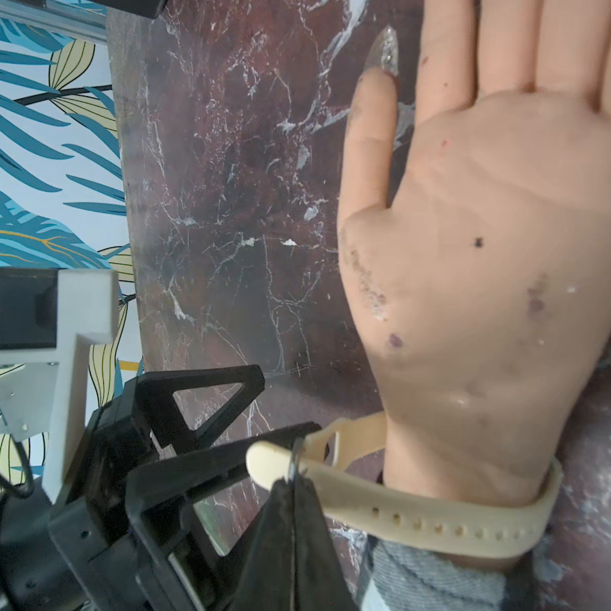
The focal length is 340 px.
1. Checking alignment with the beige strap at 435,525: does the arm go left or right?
Right, that's it.
